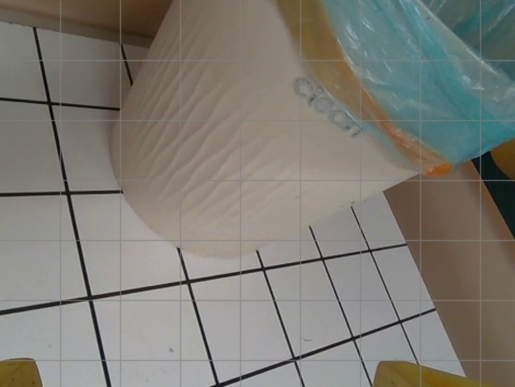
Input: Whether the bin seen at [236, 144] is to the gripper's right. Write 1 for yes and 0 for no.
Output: 1
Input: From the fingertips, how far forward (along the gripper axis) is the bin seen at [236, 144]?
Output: Something like 22.2 centimeters.
